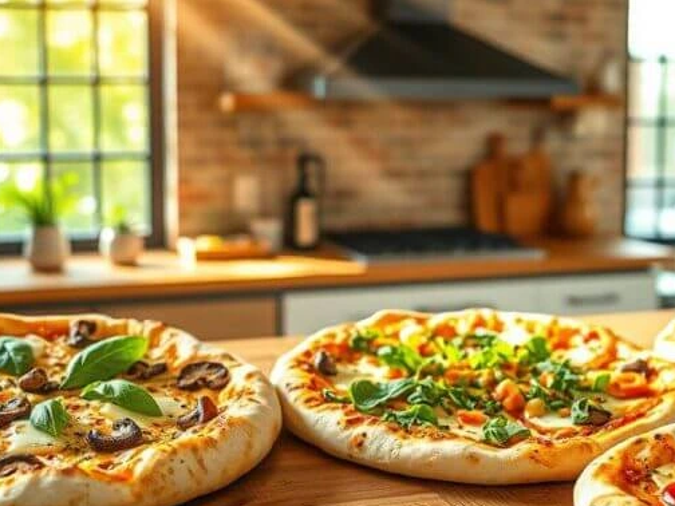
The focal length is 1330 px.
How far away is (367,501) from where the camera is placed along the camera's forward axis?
74.4 inches

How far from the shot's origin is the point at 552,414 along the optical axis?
2.18 metres

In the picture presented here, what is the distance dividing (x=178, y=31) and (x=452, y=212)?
53.2 inches

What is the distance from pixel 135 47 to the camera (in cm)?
510

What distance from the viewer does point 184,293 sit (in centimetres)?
439

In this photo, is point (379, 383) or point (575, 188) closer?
point (379, 383)

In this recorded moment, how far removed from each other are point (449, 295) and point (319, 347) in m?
2.14

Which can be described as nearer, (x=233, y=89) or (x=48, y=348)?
(x=48, y=348)

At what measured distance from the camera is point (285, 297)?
14.7 feet

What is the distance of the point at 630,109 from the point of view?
592 cm

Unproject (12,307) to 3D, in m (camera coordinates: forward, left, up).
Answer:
(4.21, 1.00, -0.17)

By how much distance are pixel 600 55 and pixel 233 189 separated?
170 cm

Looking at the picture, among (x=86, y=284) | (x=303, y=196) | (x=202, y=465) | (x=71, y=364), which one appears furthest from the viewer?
(x=303, y=196)

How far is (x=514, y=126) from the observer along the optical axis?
5.56 meters

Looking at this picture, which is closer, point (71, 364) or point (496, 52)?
point (71, 364)

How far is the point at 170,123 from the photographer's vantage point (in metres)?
5.08

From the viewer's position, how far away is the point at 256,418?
6.72 ft

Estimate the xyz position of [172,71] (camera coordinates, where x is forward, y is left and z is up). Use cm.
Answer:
(502, 61, 68)

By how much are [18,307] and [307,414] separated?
2267mm

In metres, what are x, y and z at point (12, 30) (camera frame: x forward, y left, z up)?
(4.93, 1.17, 0.81)

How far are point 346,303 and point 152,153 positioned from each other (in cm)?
110

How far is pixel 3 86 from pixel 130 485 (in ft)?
11.2

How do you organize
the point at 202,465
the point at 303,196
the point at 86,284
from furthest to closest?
1. the point at 303,196
2. the point at 86,284
3. the point at 202,465
